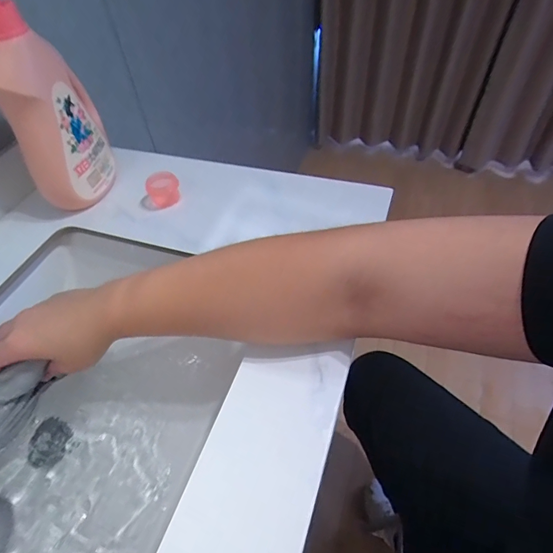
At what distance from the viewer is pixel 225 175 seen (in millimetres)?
509

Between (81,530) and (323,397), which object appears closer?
(323,397)

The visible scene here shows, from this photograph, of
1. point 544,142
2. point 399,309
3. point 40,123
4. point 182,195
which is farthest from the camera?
point 544,142

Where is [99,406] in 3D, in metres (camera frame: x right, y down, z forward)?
(-0.217, 0.160, 0.433)

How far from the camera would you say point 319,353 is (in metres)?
0.330

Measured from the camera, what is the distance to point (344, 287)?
29.0 cm

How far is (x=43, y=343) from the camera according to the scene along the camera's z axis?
344 mm

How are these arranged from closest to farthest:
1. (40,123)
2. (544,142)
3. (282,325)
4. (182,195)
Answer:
(282,325)
(40,123)
(182,195)
(544,142)

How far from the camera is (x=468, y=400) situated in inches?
24.51

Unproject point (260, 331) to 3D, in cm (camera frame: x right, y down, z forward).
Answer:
(-1.4, 4.8, 31.5)

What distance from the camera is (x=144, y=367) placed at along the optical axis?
1.469 ft

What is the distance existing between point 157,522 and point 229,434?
128 millimetres

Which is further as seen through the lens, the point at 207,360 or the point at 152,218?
the point at 152,218

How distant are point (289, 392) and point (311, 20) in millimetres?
1630

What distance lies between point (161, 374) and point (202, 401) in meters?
0.073

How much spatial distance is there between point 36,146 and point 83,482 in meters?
0.381

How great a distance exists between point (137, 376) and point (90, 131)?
1.044 feet

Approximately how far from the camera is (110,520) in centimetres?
34.1

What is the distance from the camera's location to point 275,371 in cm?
32.0

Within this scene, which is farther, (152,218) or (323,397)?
(152,218)

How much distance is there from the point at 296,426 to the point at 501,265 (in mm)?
187

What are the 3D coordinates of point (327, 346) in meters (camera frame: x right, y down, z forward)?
(0.045, 0.062, 0.326)

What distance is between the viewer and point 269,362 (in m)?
0.328
